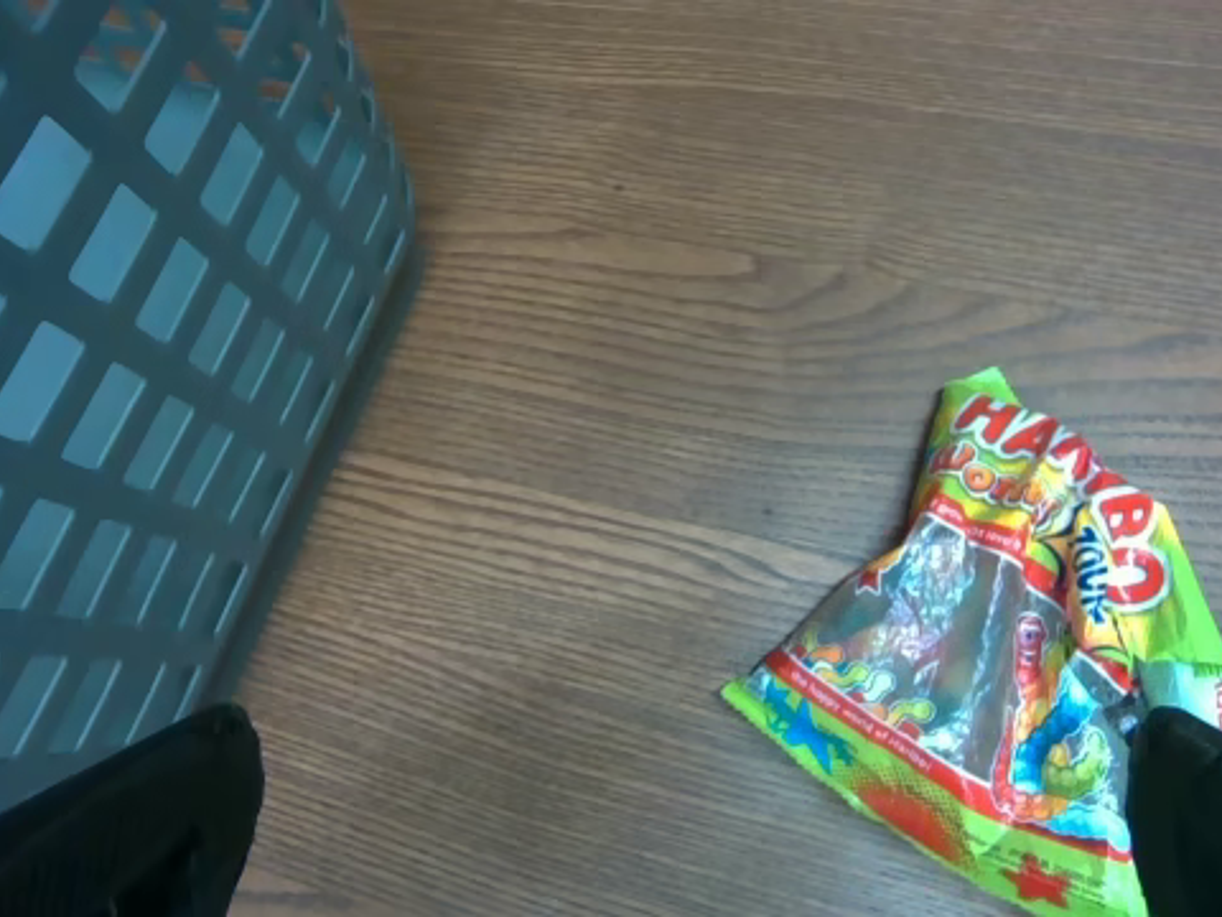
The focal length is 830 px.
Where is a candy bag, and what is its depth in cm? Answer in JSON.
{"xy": [943, 691], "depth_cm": 26.7}
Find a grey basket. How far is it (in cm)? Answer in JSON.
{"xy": [146, 255], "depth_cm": 20.3}
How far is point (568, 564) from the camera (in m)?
0.328
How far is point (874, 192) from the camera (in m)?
0.367
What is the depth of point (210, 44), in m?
0.205
